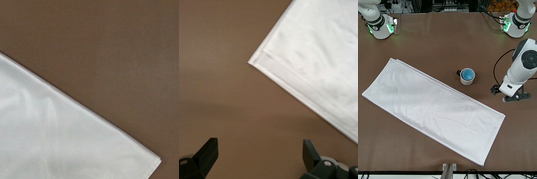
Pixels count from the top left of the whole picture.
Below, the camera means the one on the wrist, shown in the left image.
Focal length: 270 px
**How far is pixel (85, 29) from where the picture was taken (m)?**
0.607 m

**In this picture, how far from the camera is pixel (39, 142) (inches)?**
23.8 in

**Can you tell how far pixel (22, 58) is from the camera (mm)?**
619 mm

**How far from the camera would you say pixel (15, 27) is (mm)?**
623 mm

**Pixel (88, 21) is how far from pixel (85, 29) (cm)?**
1.7 cm

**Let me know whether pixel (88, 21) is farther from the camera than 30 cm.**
Yes

